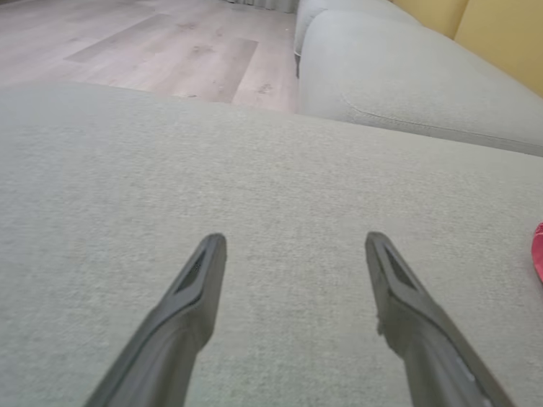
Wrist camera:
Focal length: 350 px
**Pick the farther one: the surface at (260, 334) or the surface at (228, 17). Format: JSON**
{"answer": "surface at (228, 17)"}

**How distant is the surface at (14, 305) from the surface at (260, 334)? Report lengths in cm. Format: JSON**
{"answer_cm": 12.1}

**i need the depth for the surface at (505, 127)
Report lengths in cm. Format: JSON**
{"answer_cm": 59.1}

**Depth of the surface at (356, 202) minus depth of the surface at (391, 374)? Report lengths in cm. Format: JSON**
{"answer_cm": 10.2}

**How far off is the surface at (156, 64) from whoever took this picture? Report lengths in cm. Format: JSON**
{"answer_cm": 161.2}

**depth from camera for the surface at (14, 305)
Report lengths in cm. Format: JSON**
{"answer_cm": 17.4}

**How far apart are the surface at (391, 374) and the surface at (356, 202) in real space, point to point? Report lengths in cm. Format: JSON**
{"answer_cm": 13.3}

